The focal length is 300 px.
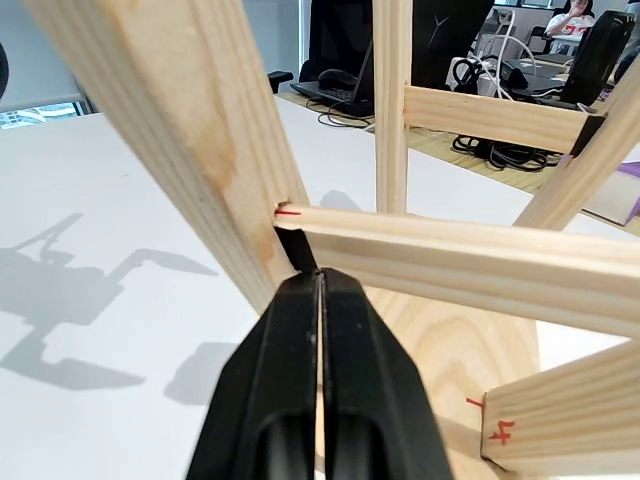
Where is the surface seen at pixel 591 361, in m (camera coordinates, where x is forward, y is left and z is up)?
(0.117, -0.105, -0.040)

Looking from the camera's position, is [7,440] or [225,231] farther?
[7,440]

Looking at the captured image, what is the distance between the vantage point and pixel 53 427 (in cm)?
17.5

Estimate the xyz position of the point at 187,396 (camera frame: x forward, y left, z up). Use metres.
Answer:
(0.191, 0.083, -0.087)

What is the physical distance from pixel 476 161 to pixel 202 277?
0.453 m

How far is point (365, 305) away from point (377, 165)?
0.574 ft

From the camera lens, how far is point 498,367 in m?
0.208

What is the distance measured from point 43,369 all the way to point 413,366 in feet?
0.825

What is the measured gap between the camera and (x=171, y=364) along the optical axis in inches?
8.14

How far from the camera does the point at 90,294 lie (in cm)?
25.0

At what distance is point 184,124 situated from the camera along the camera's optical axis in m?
0.065

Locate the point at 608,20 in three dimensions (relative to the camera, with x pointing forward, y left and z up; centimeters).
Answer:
(68.6, -68.1, 56.0)

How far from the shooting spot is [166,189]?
0.281ft

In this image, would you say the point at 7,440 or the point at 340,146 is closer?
the point at 7,440

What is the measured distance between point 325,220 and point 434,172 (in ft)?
1.287

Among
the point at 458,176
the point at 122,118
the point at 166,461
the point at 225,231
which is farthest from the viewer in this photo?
the point at 458,176

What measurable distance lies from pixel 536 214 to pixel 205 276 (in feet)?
0.852

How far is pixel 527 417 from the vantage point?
0.483 feet

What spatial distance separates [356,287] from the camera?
0.087 meters

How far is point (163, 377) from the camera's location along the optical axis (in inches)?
7.87

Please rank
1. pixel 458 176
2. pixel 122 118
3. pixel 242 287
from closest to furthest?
pixel 122 118 → pixel 242 287 → pixel 458 176

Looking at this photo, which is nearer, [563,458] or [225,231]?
[225,231]

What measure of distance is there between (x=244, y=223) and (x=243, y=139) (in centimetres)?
2.3
